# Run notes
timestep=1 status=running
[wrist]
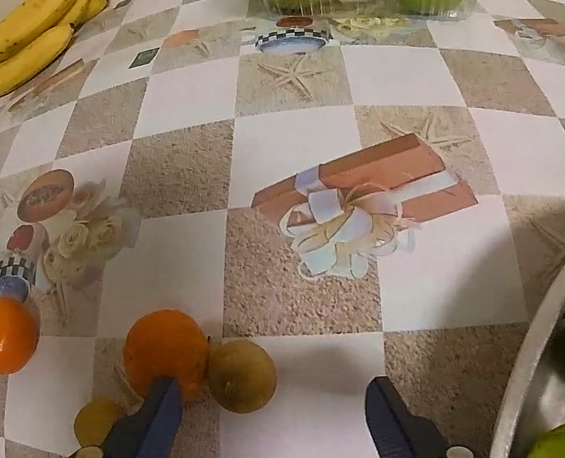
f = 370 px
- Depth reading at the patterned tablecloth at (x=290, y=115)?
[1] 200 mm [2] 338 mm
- 1
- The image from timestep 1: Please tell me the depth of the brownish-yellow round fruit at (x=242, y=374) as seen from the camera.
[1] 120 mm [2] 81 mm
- 1
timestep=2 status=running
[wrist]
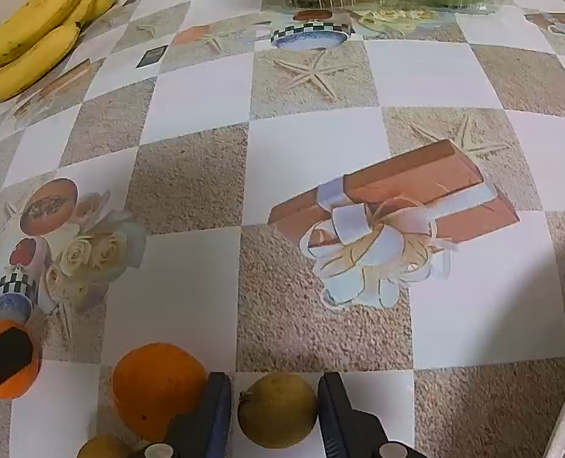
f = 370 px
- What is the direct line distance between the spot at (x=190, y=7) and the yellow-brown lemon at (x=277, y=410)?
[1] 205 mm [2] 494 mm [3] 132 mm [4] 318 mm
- 4
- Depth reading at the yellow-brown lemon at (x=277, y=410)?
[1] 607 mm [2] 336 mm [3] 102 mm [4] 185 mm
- 3
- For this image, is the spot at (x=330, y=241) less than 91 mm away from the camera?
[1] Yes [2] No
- 2
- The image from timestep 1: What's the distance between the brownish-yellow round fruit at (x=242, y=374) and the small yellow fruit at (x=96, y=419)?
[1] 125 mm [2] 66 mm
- 2
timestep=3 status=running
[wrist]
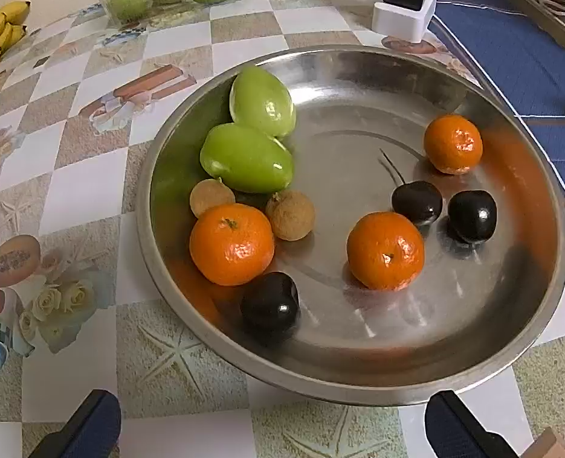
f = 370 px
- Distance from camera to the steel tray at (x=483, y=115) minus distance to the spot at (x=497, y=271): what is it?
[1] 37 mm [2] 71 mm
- 1
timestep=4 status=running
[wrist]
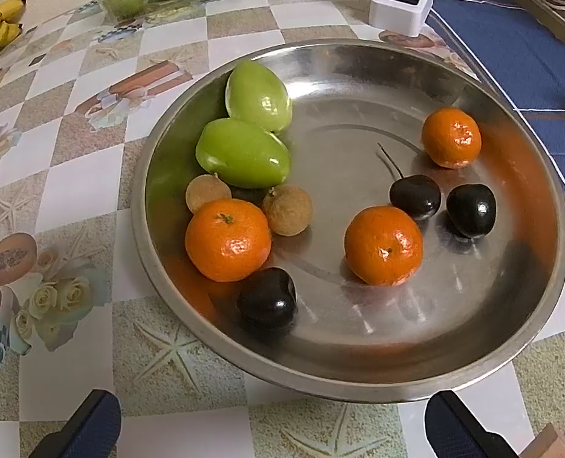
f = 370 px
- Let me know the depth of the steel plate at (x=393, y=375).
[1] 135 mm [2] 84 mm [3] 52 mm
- 1
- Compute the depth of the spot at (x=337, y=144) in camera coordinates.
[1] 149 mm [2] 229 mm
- 2
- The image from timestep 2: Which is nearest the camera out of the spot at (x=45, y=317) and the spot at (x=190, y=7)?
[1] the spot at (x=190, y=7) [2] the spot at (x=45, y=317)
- 2
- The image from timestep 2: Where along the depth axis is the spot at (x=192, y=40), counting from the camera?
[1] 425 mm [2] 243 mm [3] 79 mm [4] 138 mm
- 2
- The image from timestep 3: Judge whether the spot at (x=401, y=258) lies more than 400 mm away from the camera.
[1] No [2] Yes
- 1
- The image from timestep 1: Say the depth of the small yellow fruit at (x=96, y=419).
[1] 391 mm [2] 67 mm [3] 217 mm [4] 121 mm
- 4
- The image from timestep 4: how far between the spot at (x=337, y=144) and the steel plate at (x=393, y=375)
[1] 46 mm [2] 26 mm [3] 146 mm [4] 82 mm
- 3
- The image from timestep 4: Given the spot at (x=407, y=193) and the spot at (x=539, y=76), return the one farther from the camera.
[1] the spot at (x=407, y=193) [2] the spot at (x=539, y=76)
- 2
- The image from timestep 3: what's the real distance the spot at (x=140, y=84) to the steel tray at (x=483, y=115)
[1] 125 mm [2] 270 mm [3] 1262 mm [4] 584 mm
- 2
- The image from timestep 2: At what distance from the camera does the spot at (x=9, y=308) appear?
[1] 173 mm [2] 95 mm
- 1
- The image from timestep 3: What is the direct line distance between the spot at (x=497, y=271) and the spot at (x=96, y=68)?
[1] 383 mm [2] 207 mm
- 1
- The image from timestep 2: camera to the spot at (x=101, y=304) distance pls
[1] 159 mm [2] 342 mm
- 1
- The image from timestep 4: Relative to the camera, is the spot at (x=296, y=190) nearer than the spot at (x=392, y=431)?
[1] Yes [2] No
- 2
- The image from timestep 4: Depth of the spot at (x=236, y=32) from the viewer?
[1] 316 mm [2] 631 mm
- 1
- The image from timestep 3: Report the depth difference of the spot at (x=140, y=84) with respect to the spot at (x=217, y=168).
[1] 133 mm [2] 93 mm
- 2
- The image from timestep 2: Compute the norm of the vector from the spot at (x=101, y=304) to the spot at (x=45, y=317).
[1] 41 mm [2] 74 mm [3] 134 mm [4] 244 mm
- 1
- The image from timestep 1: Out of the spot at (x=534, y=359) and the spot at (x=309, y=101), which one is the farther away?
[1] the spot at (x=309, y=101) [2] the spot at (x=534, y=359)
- 1
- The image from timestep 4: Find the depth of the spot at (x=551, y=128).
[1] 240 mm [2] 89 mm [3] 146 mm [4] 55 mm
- 1
